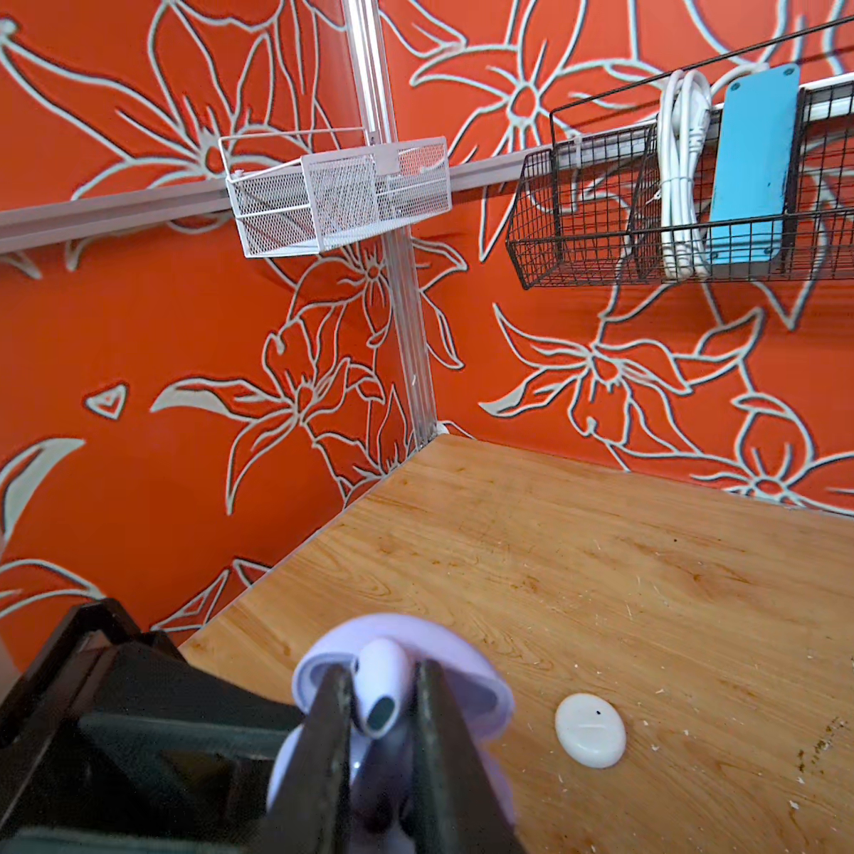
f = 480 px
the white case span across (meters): 0.05
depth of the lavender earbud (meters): 0.09
